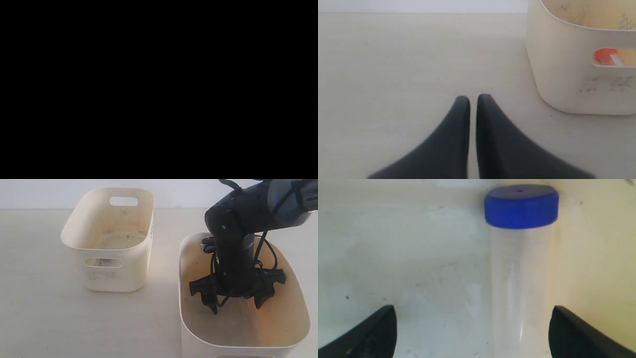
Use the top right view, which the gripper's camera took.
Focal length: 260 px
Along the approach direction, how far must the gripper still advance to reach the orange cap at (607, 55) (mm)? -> 343 mm in the pointing direction.
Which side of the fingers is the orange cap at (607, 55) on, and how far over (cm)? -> Looks like 24.0 cm right.
